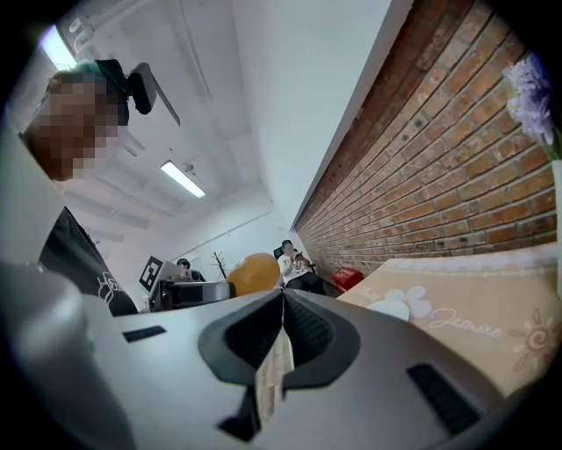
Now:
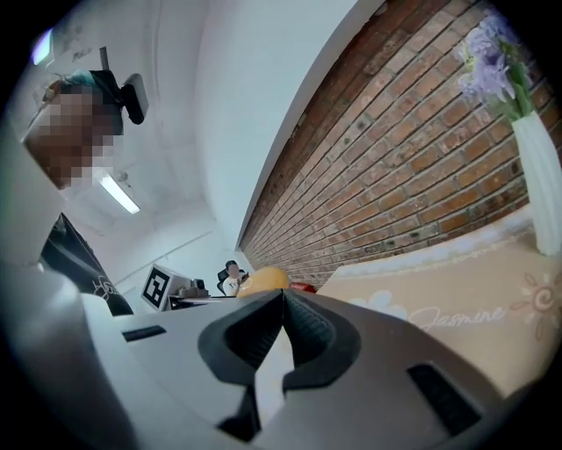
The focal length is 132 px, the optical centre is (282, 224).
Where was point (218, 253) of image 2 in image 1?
[274, 232]
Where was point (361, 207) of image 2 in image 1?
[417, 204]
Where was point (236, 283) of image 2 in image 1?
[290, 260]
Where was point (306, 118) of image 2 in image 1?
[364, 111]
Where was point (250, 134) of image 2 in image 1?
[309, 128]
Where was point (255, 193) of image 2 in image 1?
[314, 181]
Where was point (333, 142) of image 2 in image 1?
[391, 138]
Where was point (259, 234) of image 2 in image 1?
[315, 218]
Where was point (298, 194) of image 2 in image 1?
[356, 184]
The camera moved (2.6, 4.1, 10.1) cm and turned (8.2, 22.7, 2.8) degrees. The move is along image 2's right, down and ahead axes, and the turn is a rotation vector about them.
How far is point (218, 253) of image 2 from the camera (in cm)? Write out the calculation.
Match in image 1: (274, 232)
Lens distortion: small
Without the rotation = (274, 232) rotated by (-8.2, -22.7, -2.8) degrees = (217, 255)
Disparity in y = 255 - 253 = 2 px, too small to triangulate
Depth by eye ≈ 296.3 cm
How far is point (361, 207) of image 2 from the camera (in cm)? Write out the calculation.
Match in image 1: (417, 204)
Lens distortion: too large to triangulate
Depth by eye ≈ 54.2 cm
